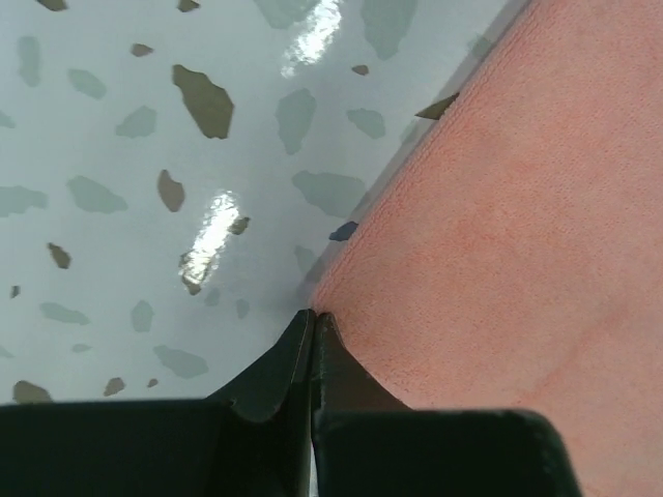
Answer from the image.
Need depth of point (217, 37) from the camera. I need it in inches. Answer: I'd estimate 4.8 in.
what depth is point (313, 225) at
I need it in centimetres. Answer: 14.5 cm.
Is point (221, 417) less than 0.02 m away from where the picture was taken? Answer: no
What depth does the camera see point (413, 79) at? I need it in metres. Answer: About 0.130 m.
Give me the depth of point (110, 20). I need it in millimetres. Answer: The camera is 119 mm from point (110, 20).
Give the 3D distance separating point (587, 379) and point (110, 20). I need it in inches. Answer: Around 8.5 in, point to point.
